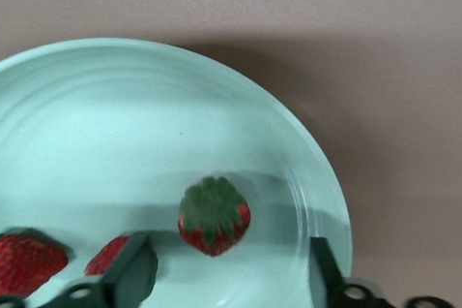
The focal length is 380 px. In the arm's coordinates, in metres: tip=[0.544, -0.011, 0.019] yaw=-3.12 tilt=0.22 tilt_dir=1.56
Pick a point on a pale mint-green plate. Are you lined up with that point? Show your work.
Pale mint-green plate: at (85, 116)
Spot straight below the gripper: (229, 243)
Gap right in the image: about -0.065 m
Gap up in the image: about 0.056 m
Image right, in the arm's axes = (cos(yaw), sin(yaw)) = (cos(-3.12), sin(-3.12)) = (-1.000, -0.022)
Image up, in the arm's axes = (-sin(yaw), cos(yaw)) = (0.022, -1.000)
Move = gap right * image right + gap up * image up = -0.065 * (-1.000, -0.022) + 0.056 * (0.022, -1.000) = (0.066, -0.055) m
New position = tip + move = (0.544, -0.011) + (0.066, -0.055) = (0.610, -0.066) m
Distance to move = sqrt(0.066^2 + (-0.055)^2) = 0.086 m
Lined up (within 0.02 m)? 0.086 >= 0.02, so no
